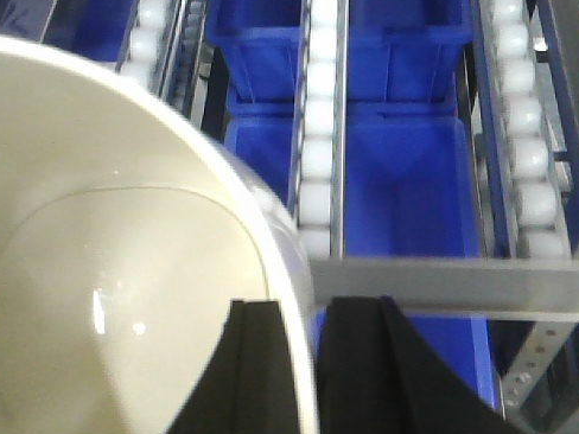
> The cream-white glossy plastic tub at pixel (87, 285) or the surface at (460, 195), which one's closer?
The cream-white glossy plastic tub at pixel (87, 285).
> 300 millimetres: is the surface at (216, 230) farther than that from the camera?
No.
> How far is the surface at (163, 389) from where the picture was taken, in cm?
18.1 centimetres.
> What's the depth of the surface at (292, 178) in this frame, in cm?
43.2 centimetres.
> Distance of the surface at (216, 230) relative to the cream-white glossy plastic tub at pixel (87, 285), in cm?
4.3 centimetres.
